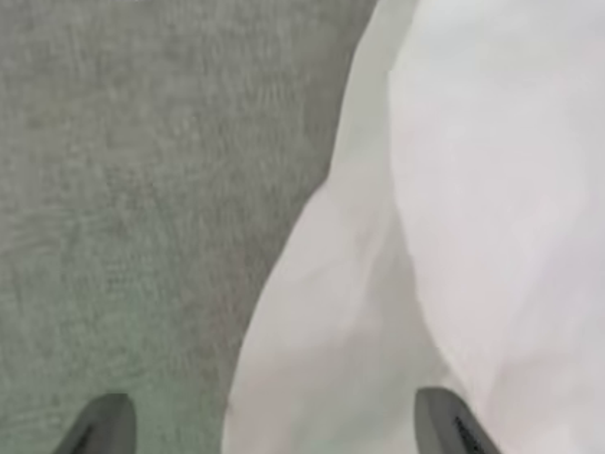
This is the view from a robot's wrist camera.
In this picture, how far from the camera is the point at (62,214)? 0.135 metres
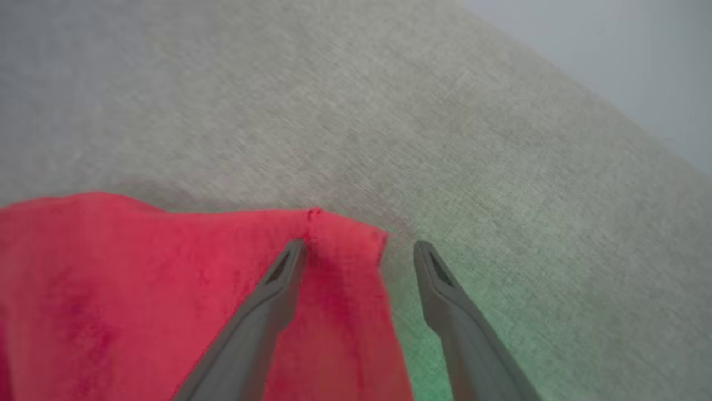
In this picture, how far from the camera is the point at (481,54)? 0.161 metres
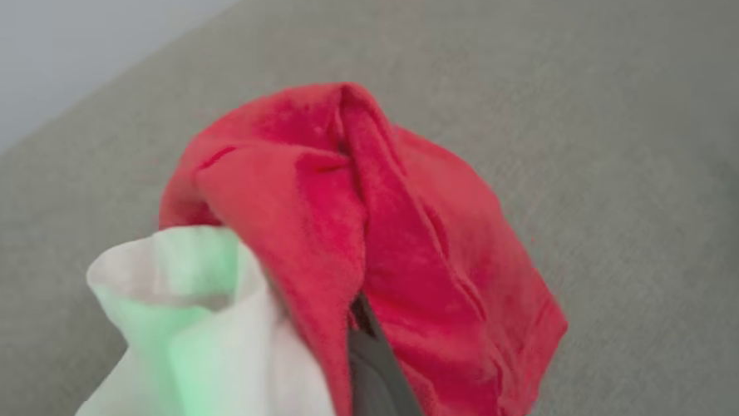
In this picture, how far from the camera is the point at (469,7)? 0.350 metres
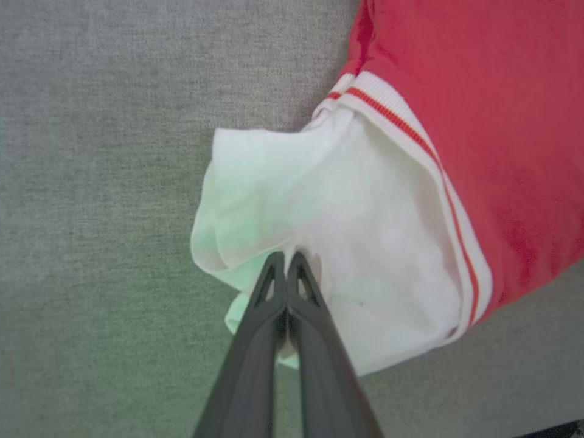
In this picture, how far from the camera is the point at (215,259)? 0.110 metres
